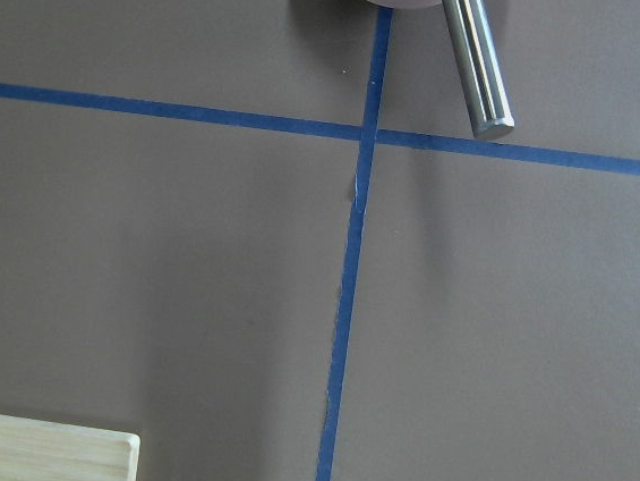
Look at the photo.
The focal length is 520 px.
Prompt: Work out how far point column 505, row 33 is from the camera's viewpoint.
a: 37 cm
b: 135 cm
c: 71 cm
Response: a

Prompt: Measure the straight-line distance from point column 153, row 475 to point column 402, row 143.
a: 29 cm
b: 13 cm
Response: a

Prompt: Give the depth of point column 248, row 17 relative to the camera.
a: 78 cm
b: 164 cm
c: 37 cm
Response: c

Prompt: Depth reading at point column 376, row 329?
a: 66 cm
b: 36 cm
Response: b

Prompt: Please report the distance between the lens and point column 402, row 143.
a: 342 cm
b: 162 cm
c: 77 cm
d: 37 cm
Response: d

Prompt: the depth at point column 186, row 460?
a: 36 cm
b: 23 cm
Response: a

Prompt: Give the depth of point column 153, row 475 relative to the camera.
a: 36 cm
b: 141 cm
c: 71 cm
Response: a

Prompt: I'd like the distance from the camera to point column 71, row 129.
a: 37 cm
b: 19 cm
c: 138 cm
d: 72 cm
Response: a

